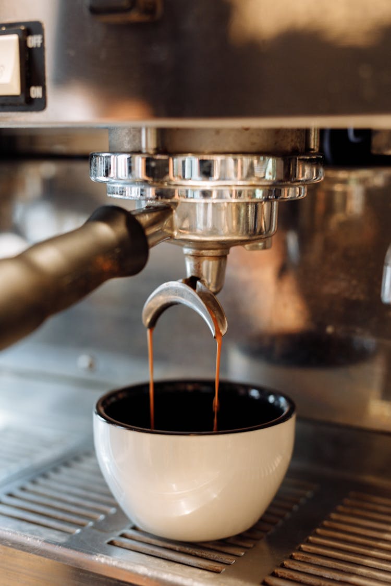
- the cup rim size along longest axis (m): 0.094
- gripper opening for the ceramic cup at (194,456) (m): 0.087
- max dimension of the chrome ring (m): 0.094
- farther one between the ceramic cup at (194,456) and the cup rim: cup rim
